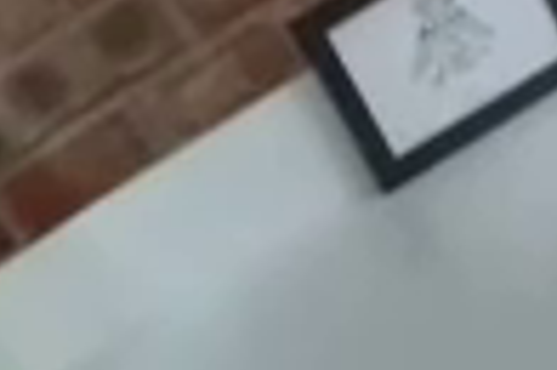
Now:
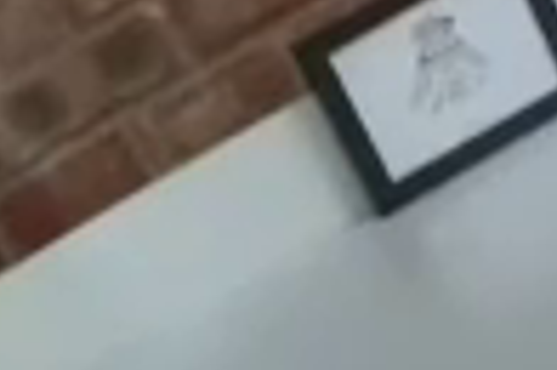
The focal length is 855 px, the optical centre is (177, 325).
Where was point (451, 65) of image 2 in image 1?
[454, 36]
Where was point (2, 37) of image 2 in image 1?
[1, 18]
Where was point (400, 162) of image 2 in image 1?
[403, 137]
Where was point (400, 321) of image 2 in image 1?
[407, 301]
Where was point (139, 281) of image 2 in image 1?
[147, 261]
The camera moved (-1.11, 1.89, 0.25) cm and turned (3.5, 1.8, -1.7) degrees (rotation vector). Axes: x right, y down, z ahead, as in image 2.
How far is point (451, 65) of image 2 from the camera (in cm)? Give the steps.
Same point in image 1: (454, 36)
Lens distortion: too large to triangulate
Estimated depth: about 47.0 cm
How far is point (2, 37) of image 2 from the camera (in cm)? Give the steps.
Same point in image 1: (1, 18)
Lens distortion: too large to triangulate
Estimated depth: about 56.0 cm
